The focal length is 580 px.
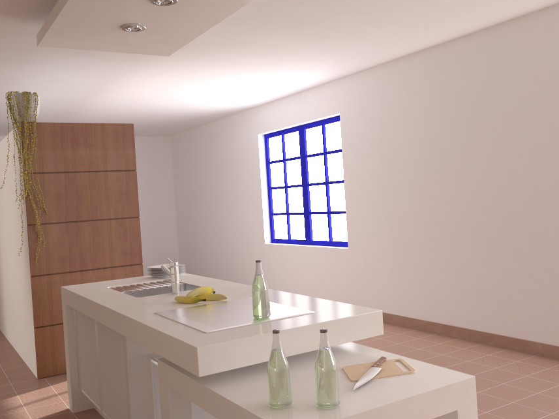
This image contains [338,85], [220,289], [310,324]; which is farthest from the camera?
[338,85]

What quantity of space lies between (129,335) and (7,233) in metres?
3.52

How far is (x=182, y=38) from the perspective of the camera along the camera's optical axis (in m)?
3.75

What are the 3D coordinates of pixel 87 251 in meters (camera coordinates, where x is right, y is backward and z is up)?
(-1.56, -4.68, -0.34)

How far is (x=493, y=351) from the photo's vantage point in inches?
177

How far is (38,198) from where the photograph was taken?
4489 millimetres

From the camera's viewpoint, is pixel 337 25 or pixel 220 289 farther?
pixel 337 25

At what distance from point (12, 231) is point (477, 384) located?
13.3 ft

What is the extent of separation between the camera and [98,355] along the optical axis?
320 cm

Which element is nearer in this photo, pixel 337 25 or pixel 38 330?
pixel 337 25

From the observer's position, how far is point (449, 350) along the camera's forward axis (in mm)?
4593

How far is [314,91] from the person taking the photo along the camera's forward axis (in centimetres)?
647

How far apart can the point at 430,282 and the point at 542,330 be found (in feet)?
3.58

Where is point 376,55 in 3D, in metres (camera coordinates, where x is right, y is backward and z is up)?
(0.86, -5.14, 1.37)

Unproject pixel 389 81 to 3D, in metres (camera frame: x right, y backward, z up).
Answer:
(1.04, -5.45, 1.20)

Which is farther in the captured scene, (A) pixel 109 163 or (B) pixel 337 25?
(A) pixel 109 163

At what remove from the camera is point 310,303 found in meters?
2.60

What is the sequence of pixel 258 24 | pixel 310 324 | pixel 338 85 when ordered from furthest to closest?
1. pixel 338 85
2. pixel 258 24
3. pixel 310 324

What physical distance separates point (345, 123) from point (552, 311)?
9.08 feet

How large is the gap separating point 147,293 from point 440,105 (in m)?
2.98

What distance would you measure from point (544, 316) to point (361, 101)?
8.72ft

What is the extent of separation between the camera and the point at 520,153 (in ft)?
14.3

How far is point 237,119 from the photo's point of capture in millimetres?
8015
